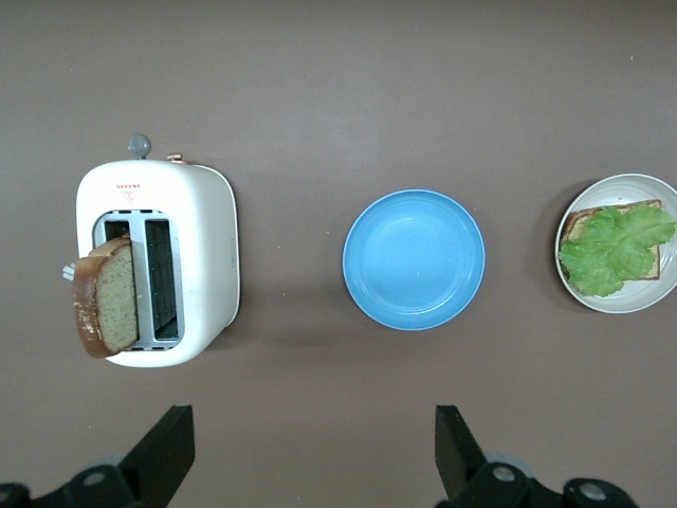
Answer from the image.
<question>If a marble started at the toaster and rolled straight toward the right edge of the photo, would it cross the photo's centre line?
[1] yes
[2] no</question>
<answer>[1]</answer>
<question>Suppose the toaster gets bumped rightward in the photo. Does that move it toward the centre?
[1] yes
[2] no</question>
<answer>[1]</answer>
